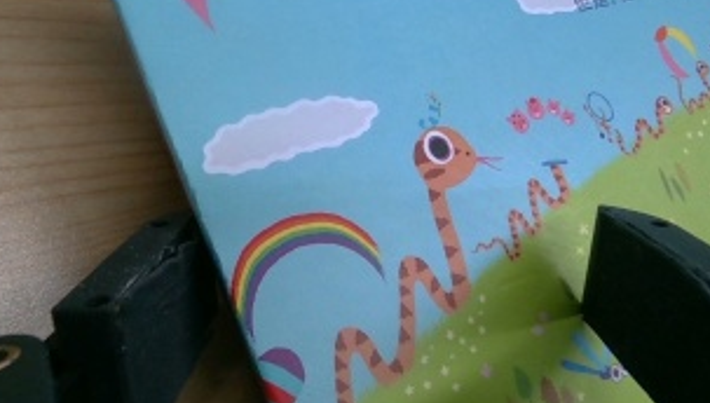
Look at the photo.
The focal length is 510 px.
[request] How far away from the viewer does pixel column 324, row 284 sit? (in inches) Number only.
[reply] 3
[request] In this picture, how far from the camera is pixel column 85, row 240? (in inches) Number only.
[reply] 4
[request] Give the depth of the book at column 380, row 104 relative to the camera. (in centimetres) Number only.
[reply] 9
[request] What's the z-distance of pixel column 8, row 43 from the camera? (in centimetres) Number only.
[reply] 12
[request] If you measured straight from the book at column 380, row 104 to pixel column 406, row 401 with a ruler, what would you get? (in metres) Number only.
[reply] 0.05
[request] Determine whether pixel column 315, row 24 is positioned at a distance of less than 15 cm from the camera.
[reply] Yes.
